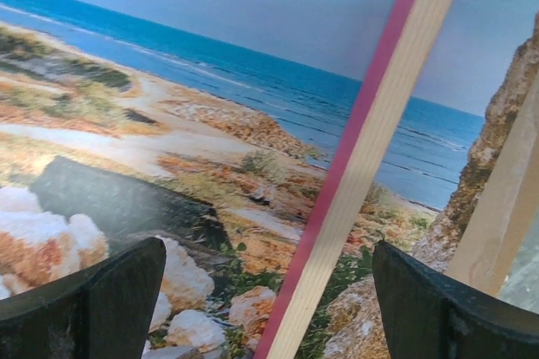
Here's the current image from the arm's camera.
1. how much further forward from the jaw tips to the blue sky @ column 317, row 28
0.078 m
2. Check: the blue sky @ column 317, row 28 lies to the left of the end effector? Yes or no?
No
